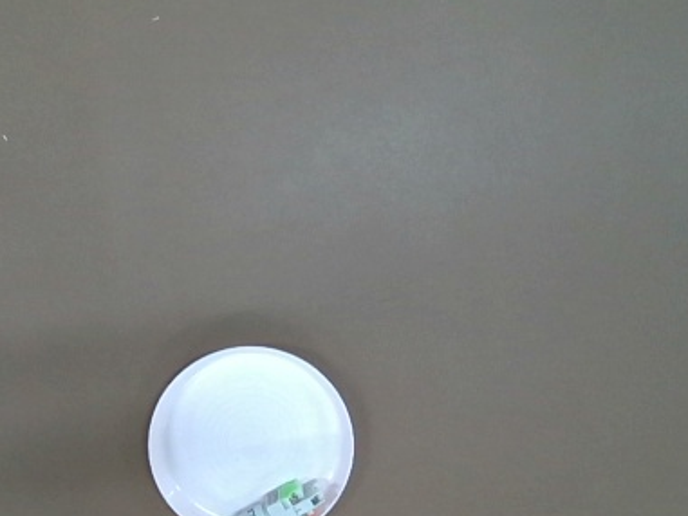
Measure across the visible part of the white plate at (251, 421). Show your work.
Actual span ~ 18.5 cm
Edge pixels: (148, 445), (353, 445)
Span in pixels = 353 - 148 = 205 px
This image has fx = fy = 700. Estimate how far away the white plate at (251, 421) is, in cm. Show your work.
Distance from the camera = focal length * actual span / span in pixels = 700 * 18.5 / 205 = 63.2 cm
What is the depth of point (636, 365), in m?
0.628
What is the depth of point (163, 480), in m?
0.638
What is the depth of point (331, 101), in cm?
60.3
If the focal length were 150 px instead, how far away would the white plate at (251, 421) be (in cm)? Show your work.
Distance from the camera = focal length * actual span / span in pixels = 150 * 18.5 / 205 = 13.5 cm
